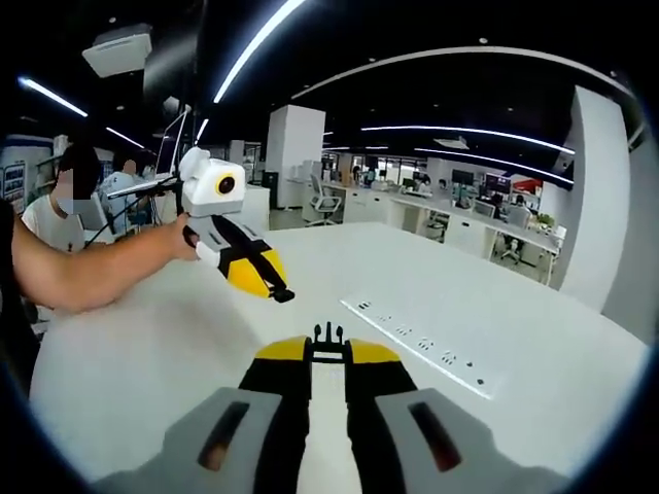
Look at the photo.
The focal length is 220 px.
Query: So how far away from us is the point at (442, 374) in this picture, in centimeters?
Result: 21.7 centimeters or so.
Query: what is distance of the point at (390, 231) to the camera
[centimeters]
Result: Approximately 90.0 centimeters.
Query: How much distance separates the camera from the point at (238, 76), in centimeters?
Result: I'd estimate 279.0 centimeters.
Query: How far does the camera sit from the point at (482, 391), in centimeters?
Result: The camera is 17.6 centimeters from the point at (482, 391).
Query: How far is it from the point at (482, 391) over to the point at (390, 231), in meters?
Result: That's roughly 0.769 meters.
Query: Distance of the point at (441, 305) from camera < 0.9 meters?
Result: yes
